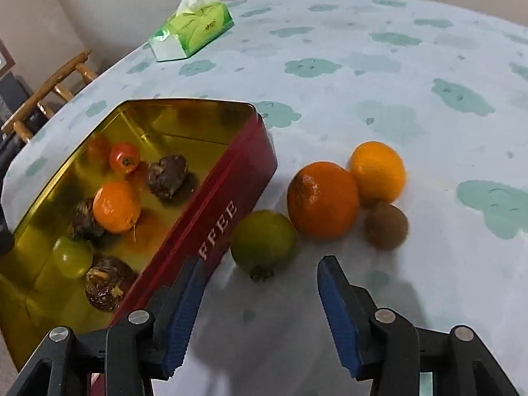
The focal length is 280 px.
For a person facing the camera, which one is on their right, the small brown fruit at (385,223) or the green fruit at (265,239)?
the green fruit
To move the view from the red tomato at (123,157) over to the green fruit at (265,239), should the frame pan left or right?
right
Drawing a vertical divider line midway between the red tomato at (123,157) and the small brown fruit at (385,223), which side of it is the red tomato at (123,157) on, left or right?
left
